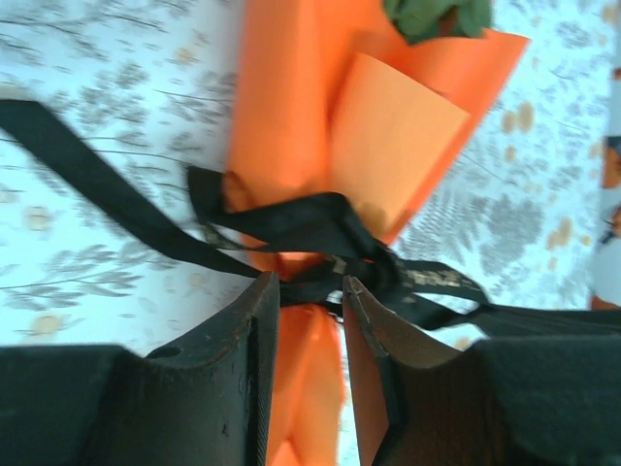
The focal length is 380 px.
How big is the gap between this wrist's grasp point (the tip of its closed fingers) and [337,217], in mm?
73

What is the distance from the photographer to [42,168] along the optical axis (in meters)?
0.208

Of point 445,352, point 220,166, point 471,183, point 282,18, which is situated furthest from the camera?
point 471,183

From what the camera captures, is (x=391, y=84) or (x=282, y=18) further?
(x=391, y=84)

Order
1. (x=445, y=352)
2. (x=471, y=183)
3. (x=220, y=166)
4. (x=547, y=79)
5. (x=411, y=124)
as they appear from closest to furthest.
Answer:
(x=445, y=352) → (x=411, y=124) → (x=220, y=166) → (x=471, y=183) → (x=547, y=79)

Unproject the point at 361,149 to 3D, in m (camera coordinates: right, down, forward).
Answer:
(0.033, -0.051, 0.230)

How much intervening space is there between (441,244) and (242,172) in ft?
0.878

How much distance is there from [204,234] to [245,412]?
0.665ft

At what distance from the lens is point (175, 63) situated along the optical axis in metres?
0.239

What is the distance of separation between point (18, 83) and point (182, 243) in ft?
0.405

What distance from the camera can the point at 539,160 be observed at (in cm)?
51.1

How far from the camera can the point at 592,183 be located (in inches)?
24.32

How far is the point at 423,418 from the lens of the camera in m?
0.046

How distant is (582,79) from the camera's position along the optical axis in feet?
1.790

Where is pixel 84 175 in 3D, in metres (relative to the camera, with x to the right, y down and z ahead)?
(-0.129, -0.034, 0.220)

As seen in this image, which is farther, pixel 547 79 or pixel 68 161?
pixel 547 79

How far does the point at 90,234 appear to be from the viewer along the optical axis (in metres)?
0.226

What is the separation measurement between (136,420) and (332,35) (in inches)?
9.29

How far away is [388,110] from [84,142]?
17.8 cm

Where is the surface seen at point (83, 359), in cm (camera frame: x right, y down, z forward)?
(-2.0, 1.1, 3.3)

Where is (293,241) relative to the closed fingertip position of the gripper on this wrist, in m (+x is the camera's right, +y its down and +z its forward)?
(-0.009, -0.015, 0.059)

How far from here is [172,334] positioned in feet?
0.863

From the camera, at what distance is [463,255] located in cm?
44.3

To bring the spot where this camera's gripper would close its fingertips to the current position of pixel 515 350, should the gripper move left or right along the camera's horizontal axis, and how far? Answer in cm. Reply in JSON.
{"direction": "right", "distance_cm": 1.7}

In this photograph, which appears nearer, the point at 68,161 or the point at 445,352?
the point at 445,352

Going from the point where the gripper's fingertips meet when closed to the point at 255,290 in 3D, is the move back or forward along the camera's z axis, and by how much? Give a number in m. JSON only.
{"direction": "back", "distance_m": 0.024}

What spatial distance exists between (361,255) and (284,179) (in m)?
0.063
